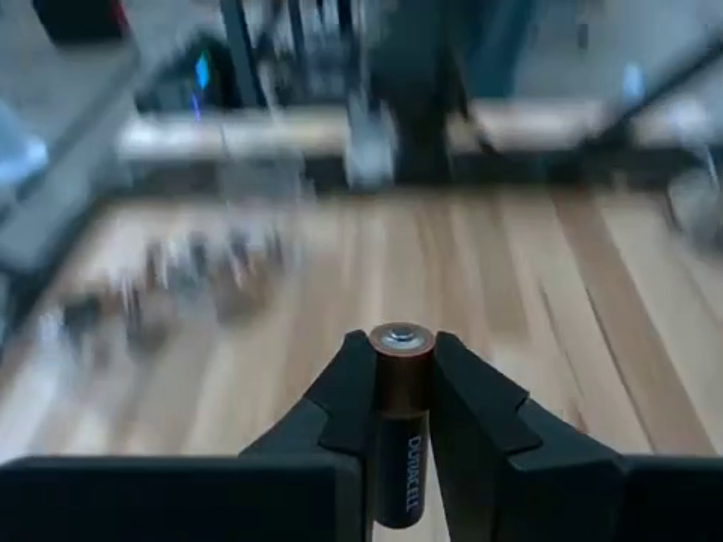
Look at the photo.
Question: From this vantage point, how far off is the battery located at x=399, y=422? Tell me briefly.
Answer: 3.8 inches, roughly.

Question: Say how far the battery located at x=399, y=422 is from the point at x=51, y=57. Tell me briefly.
Answer: Approximately 163.1 inches.

Question: How far off is the point at x=594, y=136 from whoever took this picture? Tell me briefly.
Answer: Estimated at 20.2 inches.

Question: Which one is farther, camera-wise: the point at x=92, y=113 or the point at x=448, y=285? Tell me briefly.
Answer: The point at x=92, y=113, by depth.

Question: Which one is closer to the lens, the point at x=562, y=342 or the point at x=541, y=57, in this image? Answer in a sentence.
Answer: The nearer one is the point at x=562, y=342.

Question: Between the point at x=51, y=276 and the point at x=51, y=57, which is nearer the lens? Tell me briefly.
Answer: Looks like the point at x=51, y=276.

Question: The point at x=92, y=113 to the point at x=594, y=136, how far? Answer in a sentence.
Answer: The distance is about 114.1 inches.

